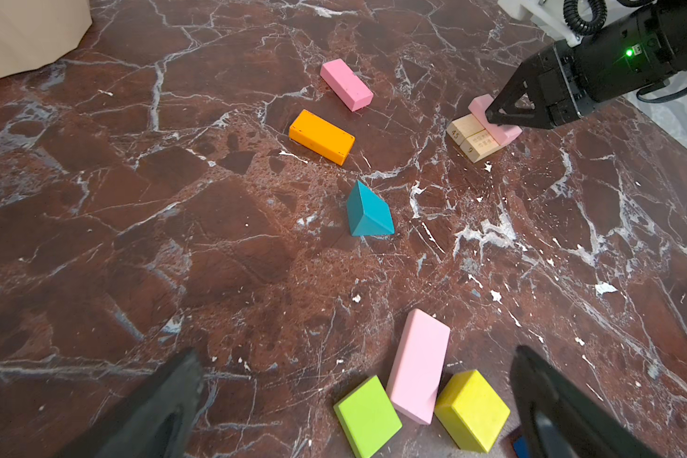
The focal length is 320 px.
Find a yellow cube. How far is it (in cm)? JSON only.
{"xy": [470, 408], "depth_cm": 19.6}
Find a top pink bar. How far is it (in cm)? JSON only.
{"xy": [504, 134], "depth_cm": 36.2}
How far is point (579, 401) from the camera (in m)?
0.07
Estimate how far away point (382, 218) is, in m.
0.27
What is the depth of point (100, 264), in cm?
20.7
